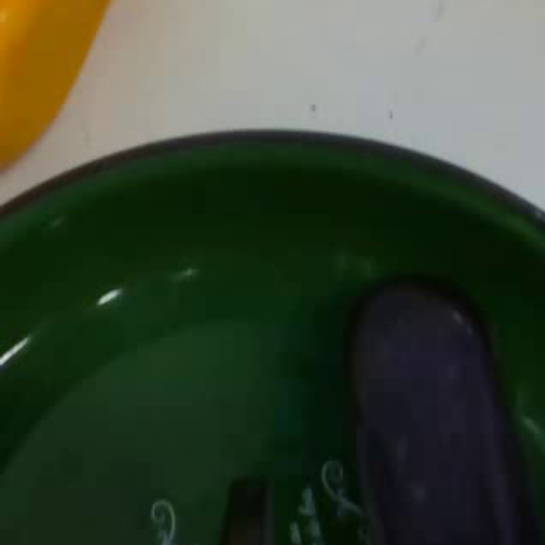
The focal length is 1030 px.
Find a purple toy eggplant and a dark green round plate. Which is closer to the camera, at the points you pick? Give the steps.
Purple toy eggplant: at (449, 465), depth ≈ 21.4 cm
Dark green round plate: at (5, 413), depth ≈ 26.1 cm
Depths: 21.4 < 26.1
Answer: purple toy eggplant
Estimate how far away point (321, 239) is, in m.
0.260
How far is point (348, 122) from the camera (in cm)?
28.0
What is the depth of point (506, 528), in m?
0.212
